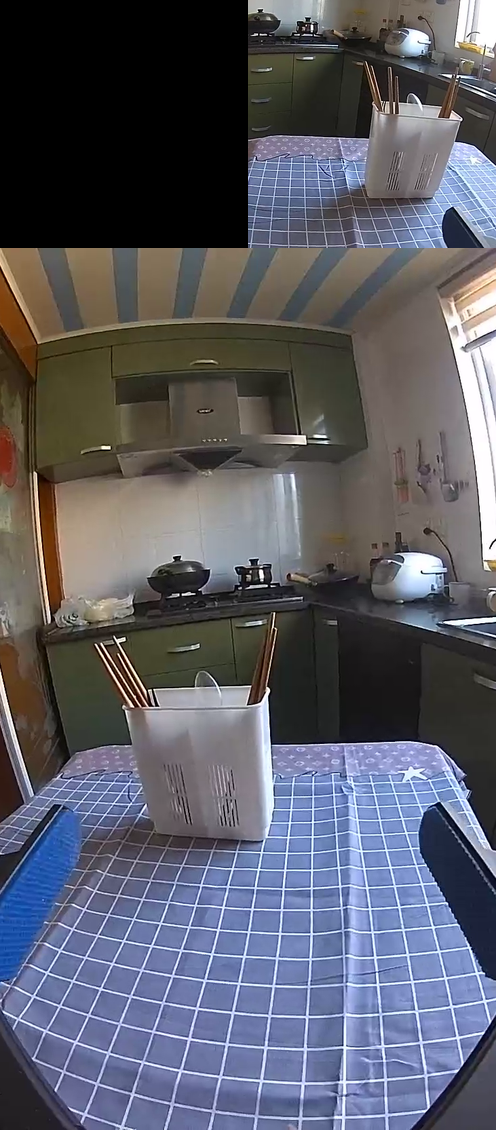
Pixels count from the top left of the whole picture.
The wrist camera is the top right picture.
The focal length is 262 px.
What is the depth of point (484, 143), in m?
0.978
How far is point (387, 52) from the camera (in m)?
1.822
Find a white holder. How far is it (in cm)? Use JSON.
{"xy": [411, 153], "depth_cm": 40.6}
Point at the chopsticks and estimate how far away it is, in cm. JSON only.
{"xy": [374, 91], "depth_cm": 38.3}
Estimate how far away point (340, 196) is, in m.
0.446
